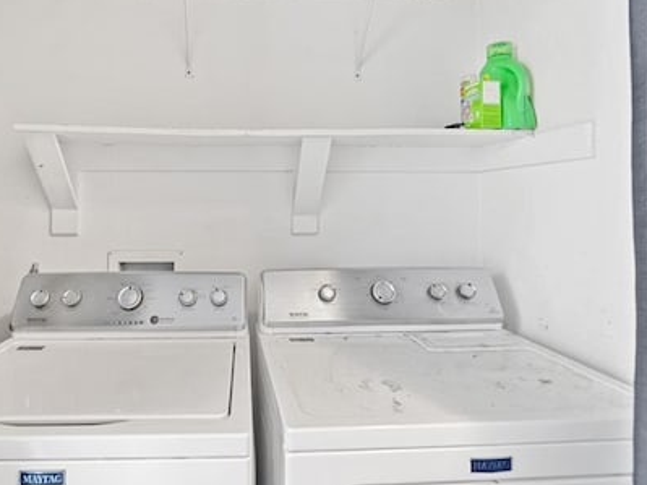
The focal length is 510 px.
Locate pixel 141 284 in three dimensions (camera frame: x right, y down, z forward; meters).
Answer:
(-0.59, 0.14, 1.56)

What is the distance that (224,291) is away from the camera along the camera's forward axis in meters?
1.62

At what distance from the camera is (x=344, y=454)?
922mm

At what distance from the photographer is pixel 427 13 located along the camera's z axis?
6.52 ft

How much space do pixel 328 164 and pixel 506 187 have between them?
613mm

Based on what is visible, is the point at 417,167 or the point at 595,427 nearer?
the point at 595,427

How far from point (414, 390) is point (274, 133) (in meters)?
0.84

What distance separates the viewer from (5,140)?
1.69 metres

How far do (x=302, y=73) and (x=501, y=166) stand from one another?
0.79 meters

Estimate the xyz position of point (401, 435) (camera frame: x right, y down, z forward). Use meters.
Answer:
(0.13, 0.34, 0.95)

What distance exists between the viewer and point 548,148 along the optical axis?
1575mm

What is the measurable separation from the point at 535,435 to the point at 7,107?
6.17ft

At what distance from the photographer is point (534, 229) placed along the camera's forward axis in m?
1.67

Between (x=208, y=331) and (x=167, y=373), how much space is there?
14.5 inches

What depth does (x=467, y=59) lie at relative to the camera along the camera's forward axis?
6.61 ft

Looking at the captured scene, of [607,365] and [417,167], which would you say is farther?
[417,167]

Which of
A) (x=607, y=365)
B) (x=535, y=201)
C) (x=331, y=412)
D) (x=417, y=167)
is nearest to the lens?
(x=331, y=412)

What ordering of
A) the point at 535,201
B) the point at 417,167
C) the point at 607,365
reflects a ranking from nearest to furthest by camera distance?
1. the point at 607,365
2. the point at 535,201
3. the point at 417,167

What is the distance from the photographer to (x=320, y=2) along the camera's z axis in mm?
1915

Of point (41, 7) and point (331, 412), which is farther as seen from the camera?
point (41, 7)

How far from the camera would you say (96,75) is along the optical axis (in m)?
1.75

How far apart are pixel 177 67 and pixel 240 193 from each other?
532 millimetres

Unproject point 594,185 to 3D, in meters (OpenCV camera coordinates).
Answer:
(0.68, -0.15, 1.41)
